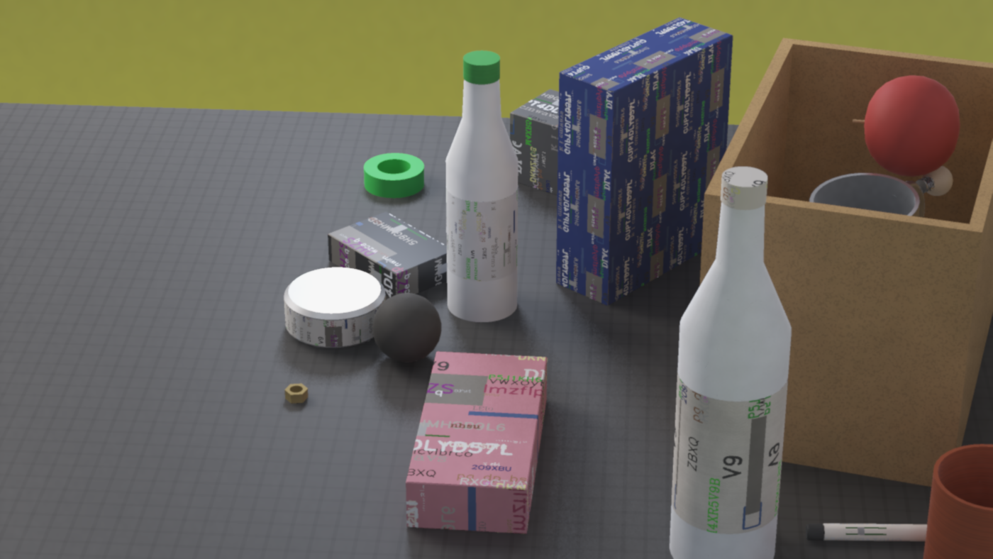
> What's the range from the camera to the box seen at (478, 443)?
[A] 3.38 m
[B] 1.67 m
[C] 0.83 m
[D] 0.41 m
B
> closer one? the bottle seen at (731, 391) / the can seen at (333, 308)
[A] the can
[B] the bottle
B
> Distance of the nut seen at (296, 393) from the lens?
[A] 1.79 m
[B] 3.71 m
A
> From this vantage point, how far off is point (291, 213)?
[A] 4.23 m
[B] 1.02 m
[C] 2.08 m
C
